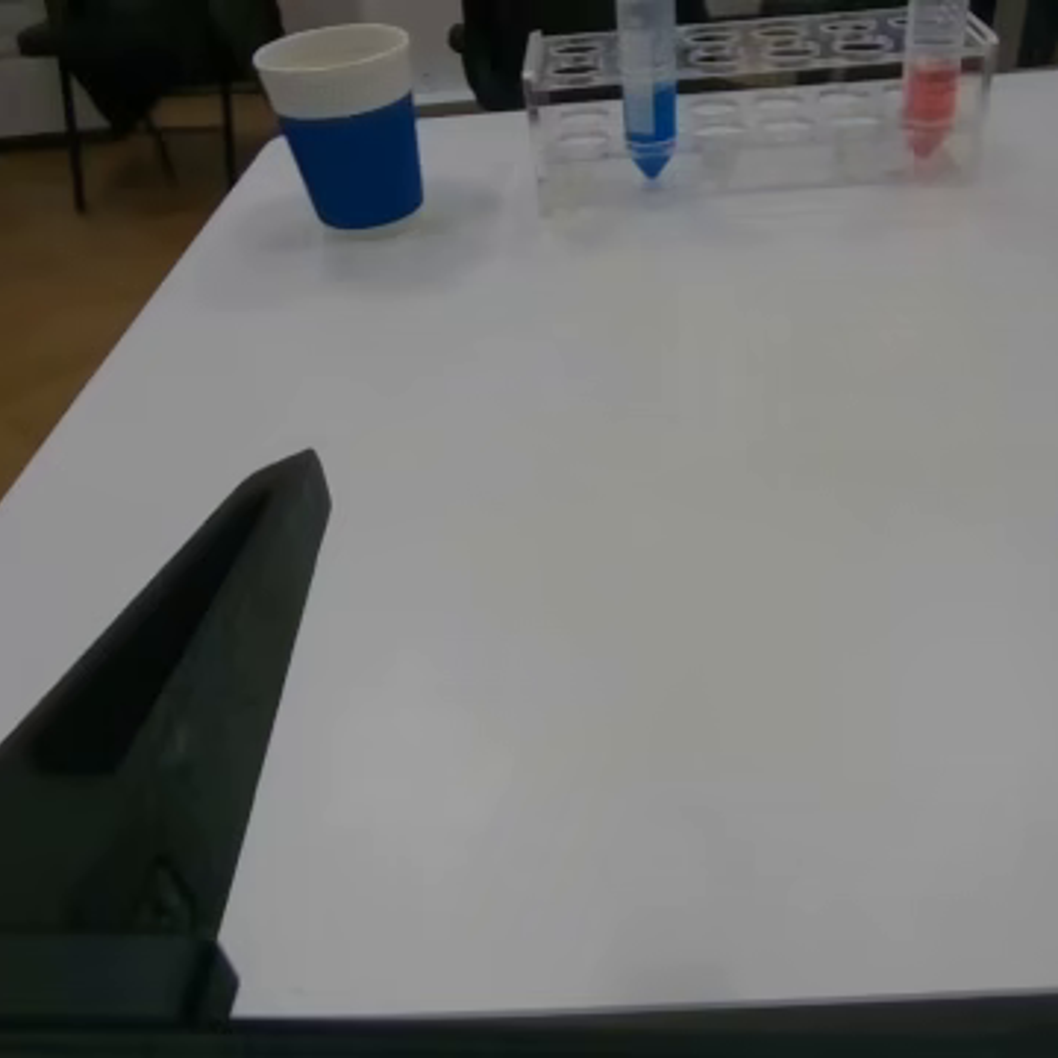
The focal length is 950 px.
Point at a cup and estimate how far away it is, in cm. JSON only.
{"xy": [333, 72], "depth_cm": 44.2}
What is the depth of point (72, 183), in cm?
243.5
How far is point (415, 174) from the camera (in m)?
0.511
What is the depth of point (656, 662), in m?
0.285
